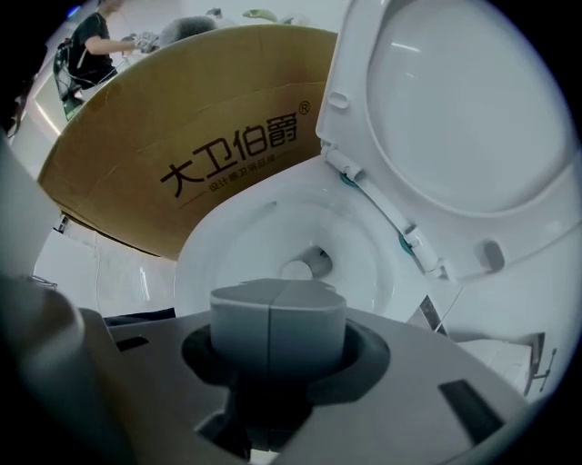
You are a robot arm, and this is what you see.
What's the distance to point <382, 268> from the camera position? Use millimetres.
221 mm
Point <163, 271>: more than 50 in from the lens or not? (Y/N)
N
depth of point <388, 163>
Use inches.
6.0 in
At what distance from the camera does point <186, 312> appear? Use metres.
0.173 m
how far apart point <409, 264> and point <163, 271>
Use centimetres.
100.5 cm
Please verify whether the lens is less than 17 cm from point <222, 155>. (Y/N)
N
